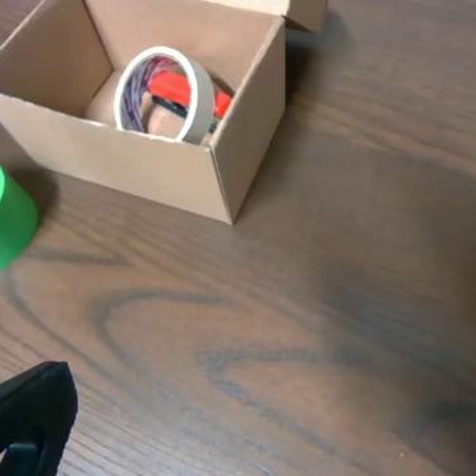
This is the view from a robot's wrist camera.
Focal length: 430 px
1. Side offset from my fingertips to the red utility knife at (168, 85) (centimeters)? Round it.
Left by 10 centimeters
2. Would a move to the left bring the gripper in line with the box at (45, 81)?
Yes
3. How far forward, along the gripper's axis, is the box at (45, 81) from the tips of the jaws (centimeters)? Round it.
31 centimeters
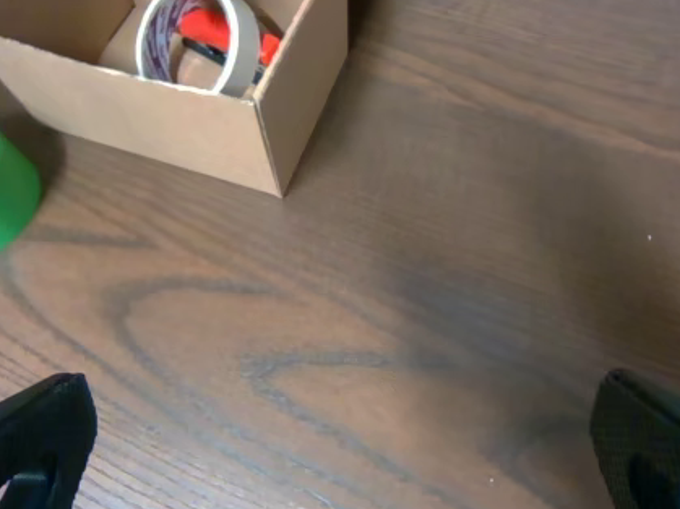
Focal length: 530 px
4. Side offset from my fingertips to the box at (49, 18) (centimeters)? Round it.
Left by 20 centimeters
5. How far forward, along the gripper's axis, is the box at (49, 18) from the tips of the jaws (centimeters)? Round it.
31 centimeters
